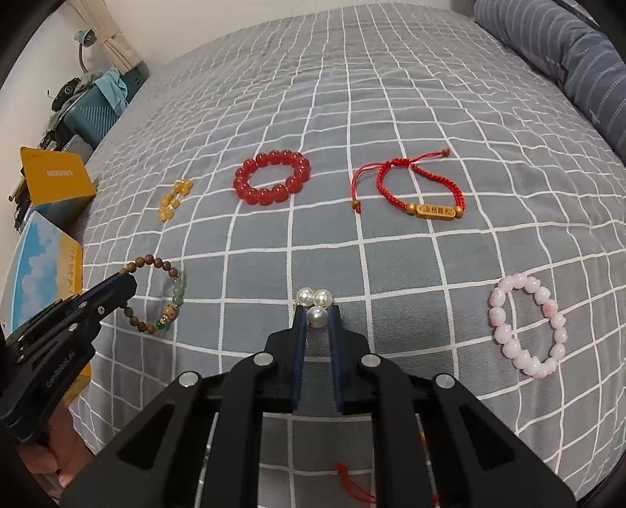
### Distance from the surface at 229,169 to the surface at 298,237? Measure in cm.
The distance is about 12.8 centimeters.

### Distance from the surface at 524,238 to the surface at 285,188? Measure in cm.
The distance is about 19.5 centimeters.

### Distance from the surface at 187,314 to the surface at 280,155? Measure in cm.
The distance is about 16.5 centimeters.

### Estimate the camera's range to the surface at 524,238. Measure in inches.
Approximately 5.2 inches.

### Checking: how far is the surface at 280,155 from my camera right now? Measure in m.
Roughly 0.218 meters from the viewpoint.

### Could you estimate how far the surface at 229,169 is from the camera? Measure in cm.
About 23.0 centimeters.

